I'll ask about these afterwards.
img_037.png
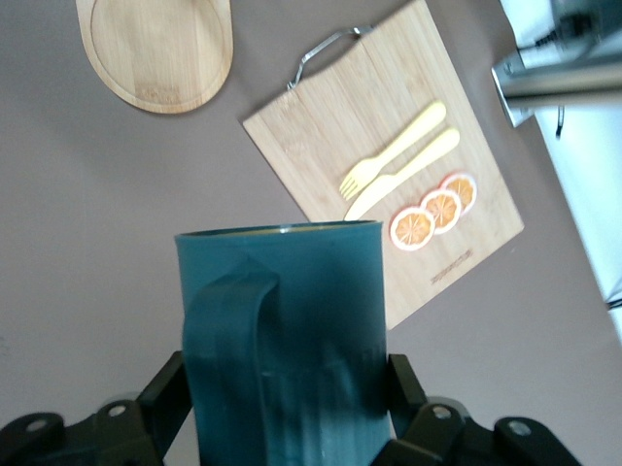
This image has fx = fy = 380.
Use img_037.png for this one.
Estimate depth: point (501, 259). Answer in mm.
548
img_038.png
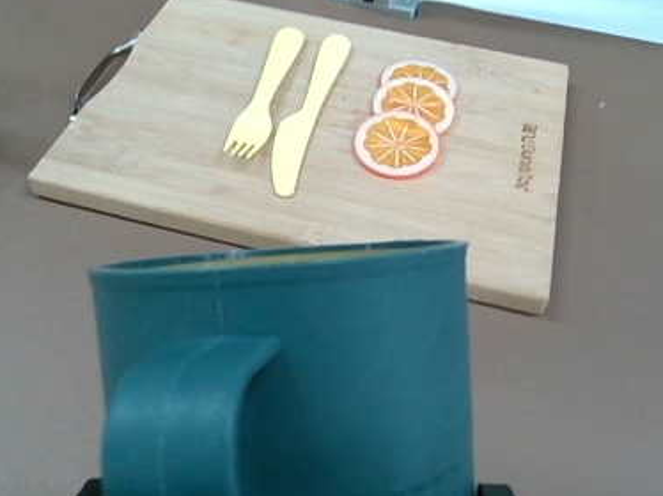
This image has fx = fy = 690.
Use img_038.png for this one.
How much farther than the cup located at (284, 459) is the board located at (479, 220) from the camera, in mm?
318
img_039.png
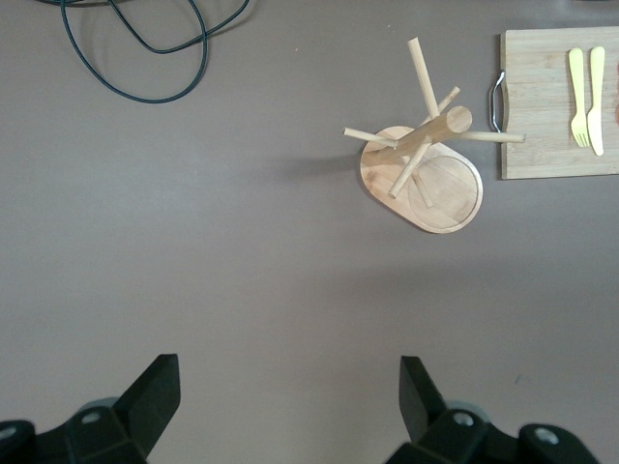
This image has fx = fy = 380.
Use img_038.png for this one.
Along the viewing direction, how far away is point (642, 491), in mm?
333
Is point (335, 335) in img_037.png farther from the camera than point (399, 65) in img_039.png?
nope
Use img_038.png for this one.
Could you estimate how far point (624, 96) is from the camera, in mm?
542
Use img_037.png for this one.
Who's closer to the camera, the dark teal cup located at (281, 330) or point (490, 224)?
dark teal cup located at (281, 330)
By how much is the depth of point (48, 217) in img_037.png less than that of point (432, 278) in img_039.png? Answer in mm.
259
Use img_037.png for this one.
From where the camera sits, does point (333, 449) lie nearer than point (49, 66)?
yep
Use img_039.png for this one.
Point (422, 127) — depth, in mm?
398
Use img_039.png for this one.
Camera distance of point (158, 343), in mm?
629
